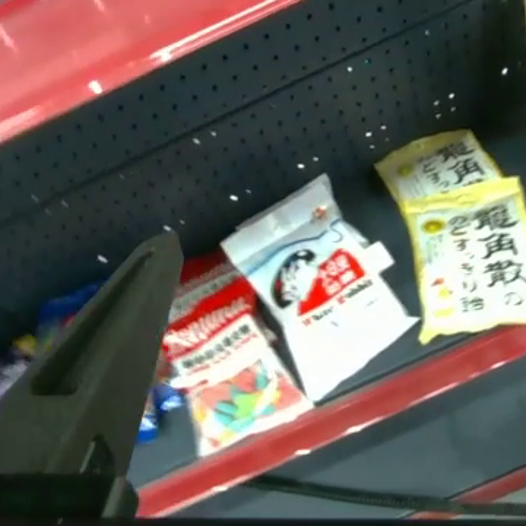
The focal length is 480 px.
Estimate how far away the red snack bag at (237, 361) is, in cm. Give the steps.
True size ≈ 10.4 cm
Edge pixels: (183, 389), (269, 345)
Size in pixels = √((269 - 183)² + (389 - 345)²) = 97 px
Distance from the camera = focal length · true size / size in pixels = 480 · 10.4 / 97 = 51.5 cm
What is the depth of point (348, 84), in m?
0.552
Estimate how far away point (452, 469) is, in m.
0.784
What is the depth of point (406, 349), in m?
0.488
